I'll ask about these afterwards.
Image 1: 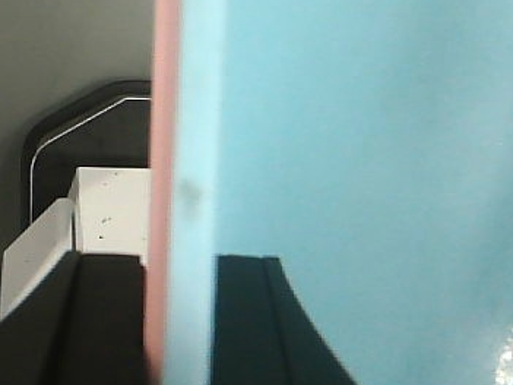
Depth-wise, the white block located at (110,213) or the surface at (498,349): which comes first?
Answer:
The surface at (498,349).
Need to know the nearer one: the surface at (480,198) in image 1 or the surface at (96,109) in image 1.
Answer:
The surface at (480,198) in image 1.
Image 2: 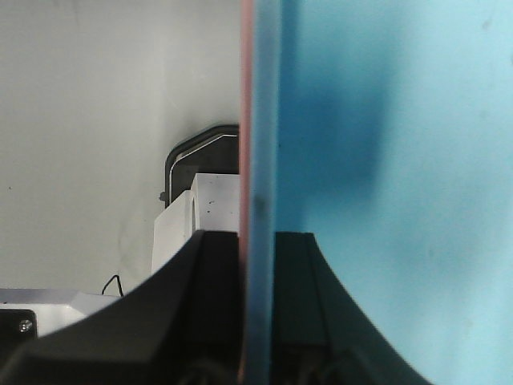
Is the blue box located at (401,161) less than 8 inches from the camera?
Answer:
Yes.
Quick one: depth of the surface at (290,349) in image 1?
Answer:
3.7 inches.
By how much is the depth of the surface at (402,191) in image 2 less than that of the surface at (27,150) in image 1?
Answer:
33.9 inches.
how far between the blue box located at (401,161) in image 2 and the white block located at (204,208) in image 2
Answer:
32.7 inches.
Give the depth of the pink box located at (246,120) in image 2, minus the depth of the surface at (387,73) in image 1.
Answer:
-3.7 inches.
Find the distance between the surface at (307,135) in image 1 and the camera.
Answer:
7.5 inches.
